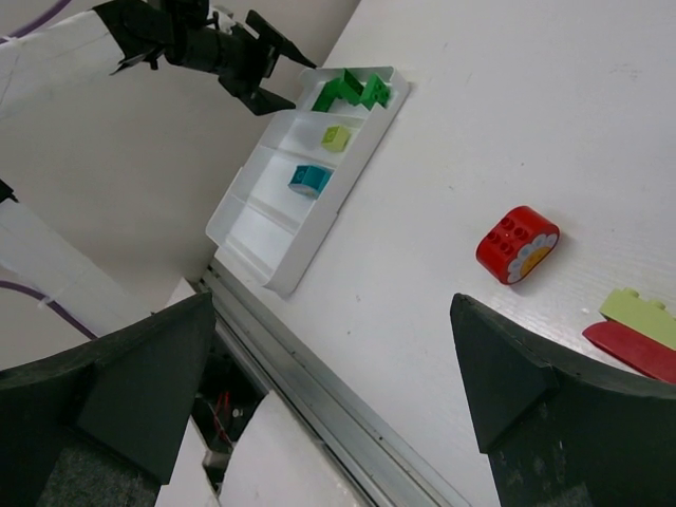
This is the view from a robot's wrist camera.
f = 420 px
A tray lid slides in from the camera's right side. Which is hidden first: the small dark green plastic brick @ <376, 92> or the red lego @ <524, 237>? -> The red lego.
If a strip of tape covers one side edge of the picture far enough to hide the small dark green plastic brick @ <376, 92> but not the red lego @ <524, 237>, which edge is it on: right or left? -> Left.
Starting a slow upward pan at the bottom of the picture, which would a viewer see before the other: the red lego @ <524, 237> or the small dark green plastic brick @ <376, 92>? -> The red lego.
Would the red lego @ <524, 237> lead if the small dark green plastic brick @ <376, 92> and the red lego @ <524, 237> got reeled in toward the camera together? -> Yes.
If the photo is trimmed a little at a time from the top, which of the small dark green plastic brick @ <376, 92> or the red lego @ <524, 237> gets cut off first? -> The small dark green plastic brick.
